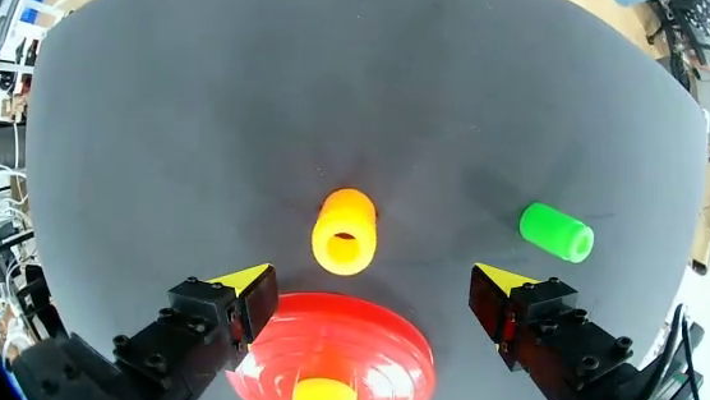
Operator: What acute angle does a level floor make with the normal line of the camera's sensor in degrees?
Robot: 78
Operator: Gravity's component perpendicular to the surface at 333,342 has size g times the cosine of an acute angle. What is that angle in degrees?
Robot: 4
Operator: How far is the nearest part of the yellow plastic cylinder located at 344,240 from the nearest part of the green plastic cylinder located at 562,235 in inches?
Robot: 3.9
